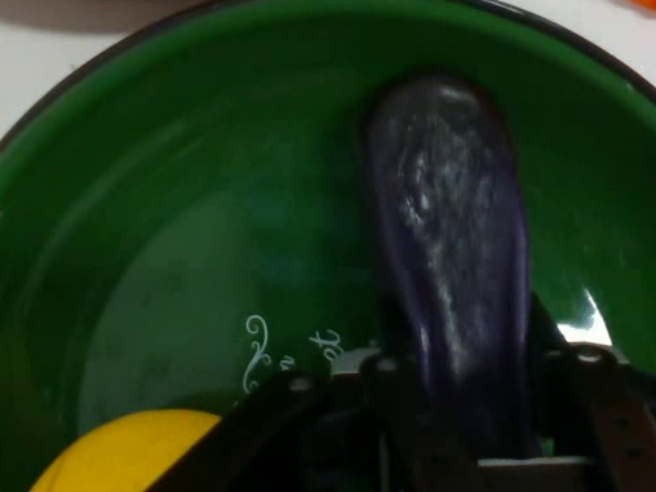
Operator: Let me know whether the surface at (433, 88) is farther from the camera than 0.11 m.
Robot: yes
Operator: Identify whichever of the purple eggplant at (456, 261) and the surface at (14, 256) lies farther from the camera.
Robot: The surface at (14, 256), I'd say.
